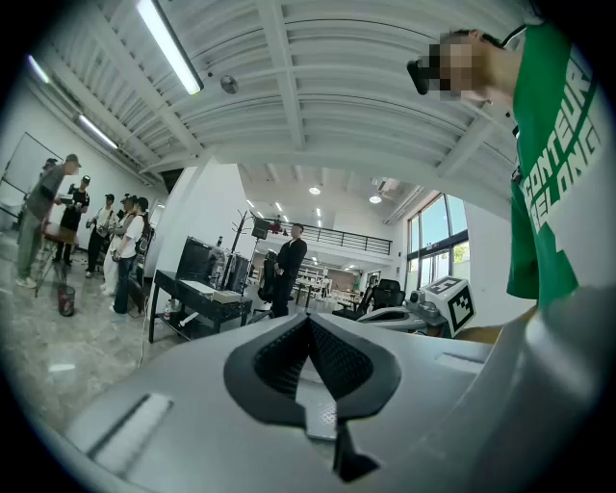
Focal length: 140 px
Check if pixel (261, 197) is closer to camera than pixel (363, 158). Write 1 for yes and 0 for no. Answer: 0
So which is further, pixel (285, 186) or pixel (222, 204)? Answer: Pixel (285, 186).
What depth would a depth sensor at the camera report for pixel (229, 198)? No need to be exact. Don't use digits. Answer: Three hundred thirteen centimetres.
Guess how far pixel (391, 305) is from the lens. No need to be exact. Don't use digits. Answer: One hundred ninety-one centimetres.
Is the gap between the camera and pixel (198, 248) smaller than 350 centimetres? Write 1 for yes and 0 for no. Answer: 1
